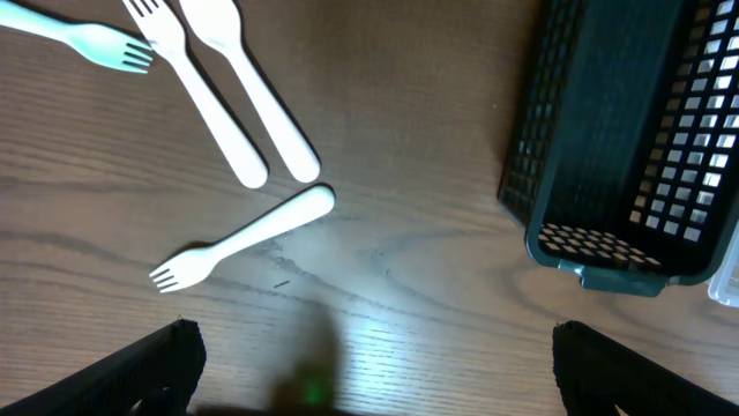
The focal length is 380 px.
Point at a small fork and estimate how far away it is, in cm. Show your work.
Location: (237, 237)
Endpoints: (155, 284), (334, 194)
Apparent size = √((334 − 155)² + (284 − 194)²) = 200 px
Physical size ≈ 16.1 cm
Distance = focal length × physical size / apparent size = 380 × 16.1 / 200 = 30.6 cm
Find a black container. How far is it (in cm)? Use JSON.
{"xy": [624, 139], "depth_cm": 29.4}
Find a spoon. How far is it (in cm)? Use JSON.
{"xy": [248, 87], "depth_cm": 26.9}
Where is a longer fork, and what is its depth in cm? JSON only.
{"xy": [194, 91], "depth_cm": 26.8}
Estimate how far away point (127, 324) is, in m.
0.306
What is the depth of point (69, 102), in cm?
26.5
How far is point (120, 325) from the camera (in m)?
0.306
